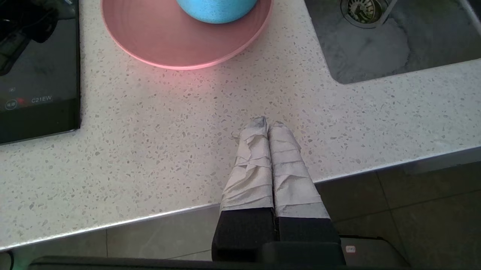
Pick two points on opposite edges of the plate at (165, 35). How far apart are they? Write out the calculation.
Physical size ≈ 16.6 cm
Edges: (110, 35), (259, 35)
Size in pixels = 259 - 110 = 149 px
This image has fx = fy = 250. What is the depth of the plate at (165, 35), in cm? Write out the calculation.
Depth = focal length · physical size / size in pixels = 250 · 16.6 / 149 = 27.9 cm
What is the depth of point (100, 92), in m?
0.29
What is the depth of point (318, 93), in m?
0.29
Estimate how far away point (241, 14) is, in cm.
29.4
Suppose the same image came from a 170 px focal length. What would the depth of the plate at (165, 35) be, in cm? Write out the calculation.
Depth = focal length · physical size / size in pixels = 170 · 16.6 / 149 = 18.9 cm
